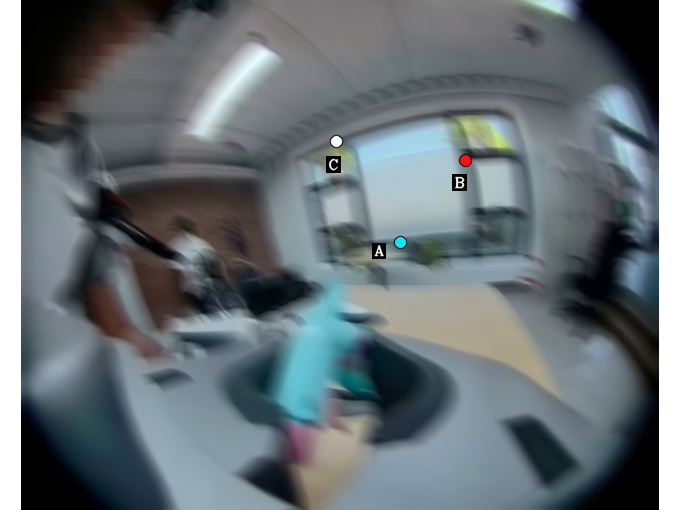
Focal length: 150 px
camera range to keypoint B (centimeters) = 153
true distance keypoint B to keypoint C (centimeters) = 201
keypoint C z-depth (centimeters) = 216
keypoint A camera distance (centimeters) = 240
